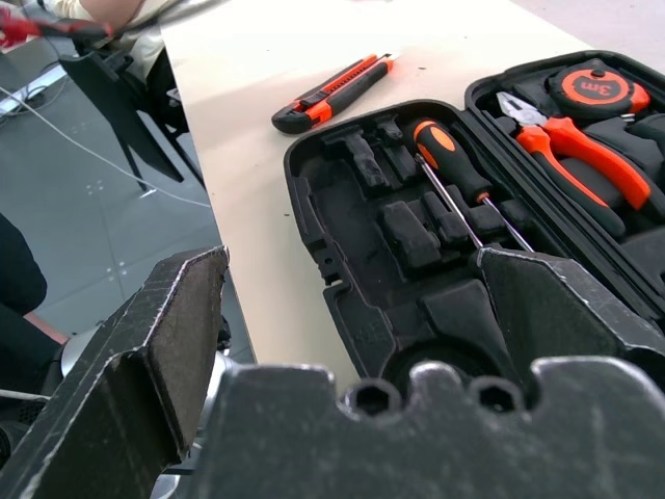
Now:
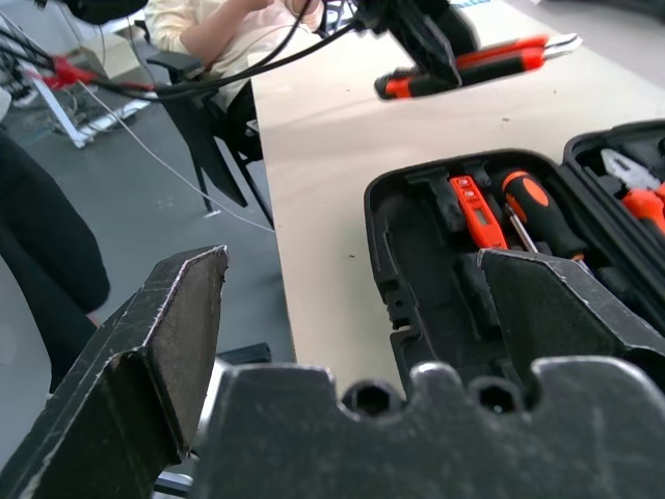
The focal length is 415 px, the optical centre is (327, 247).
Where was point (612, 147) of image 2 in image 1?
[506, 89]
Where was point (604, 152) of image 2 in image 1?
[499, 95]
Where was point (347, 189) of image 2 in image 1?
[271, 156]
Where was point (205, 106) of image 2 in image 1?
[121, 78]
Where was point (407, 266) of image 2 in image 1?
[333, 224]
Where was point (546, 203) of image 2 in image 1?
[452, 148]
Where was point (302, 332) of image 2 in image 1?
[243, 299]
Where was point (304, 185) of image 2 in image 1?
[228, 156]
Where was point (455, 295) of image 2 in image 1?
[379, 245]
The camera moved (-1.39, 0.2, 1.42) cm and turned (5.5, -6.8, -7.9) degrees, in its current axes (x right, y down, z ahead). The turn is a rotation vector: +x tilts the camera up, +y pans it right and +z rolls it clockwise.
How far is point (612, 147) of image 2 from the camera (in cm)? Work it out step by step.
Match in image 1: (506, 89)
Lens distortion: small
Corrected for the turn = (506, 89) rotated by (-5.5, 6.8, 7.9) degrees = (580, 155)
Shift in x = 580 − 612 = -32 px
Pixels from centre = 580 − 327 = 253 px
Depth = (focal length × move right − pixels from centre × move ahead) ÷ shift = (415 × (-1.39) − 253 × 1.42) ÷ (-32) = (-576.85 − 359.26) ÷ (-32) = -936.11 ÷ (-32) = 29.3 cm
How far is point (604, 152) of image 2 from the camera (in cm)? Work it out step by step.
Match in image 1: (499, 95)
Lens distortion: small
Corrected for the turn = (499, 95) rotated by (-5.5, 6.8, 7.9) degrees = (572, 160)
Shift in x = 572 − 604 = -32 px
Pixels from centre = 572 − 327 = 245 px
Depth = (focal length × move right − pixels from centre × move ahead) ÷ shift = (415 × (-1.39) − 245 × 1.42) ÷ (-32) = (-576.85 − 347.9) ÷ (-32) = -924.75 ÷ (-32) = 28.9 cm
